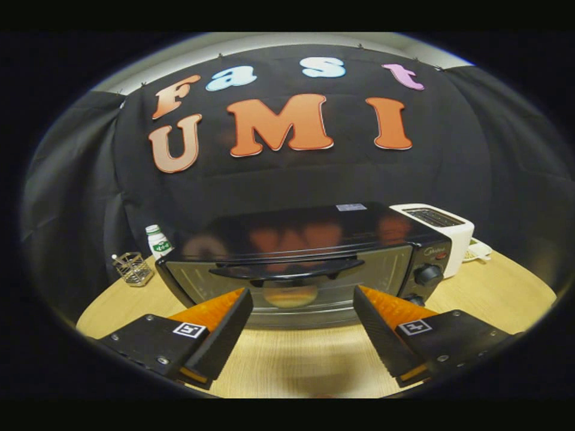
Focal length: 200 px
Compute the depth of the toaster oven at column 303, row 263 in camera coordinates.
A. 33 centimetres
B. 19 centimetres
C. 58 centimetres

B.

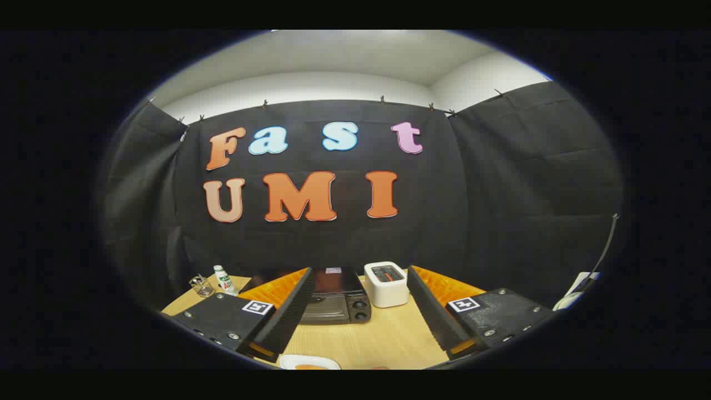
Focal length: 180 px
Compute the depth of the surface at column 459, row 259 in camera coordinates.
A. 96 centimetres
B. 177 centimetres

A.

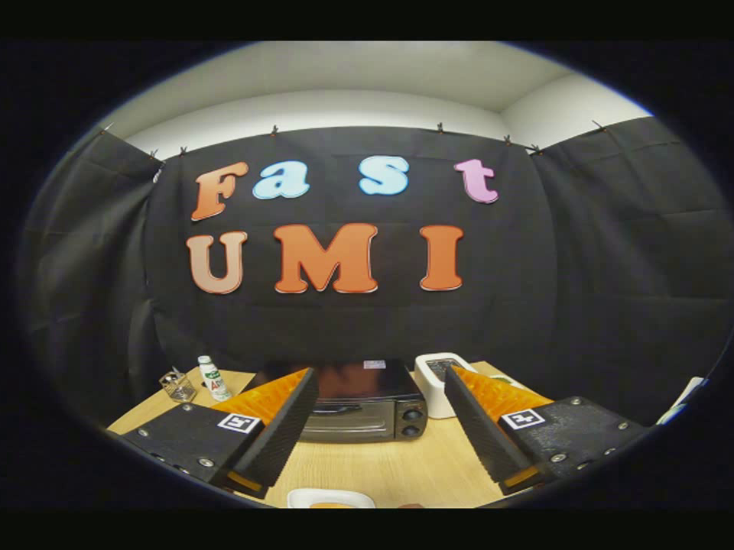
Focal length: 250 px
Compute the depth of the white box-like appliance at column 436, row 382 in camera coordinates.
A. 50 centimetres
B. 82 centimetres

A.

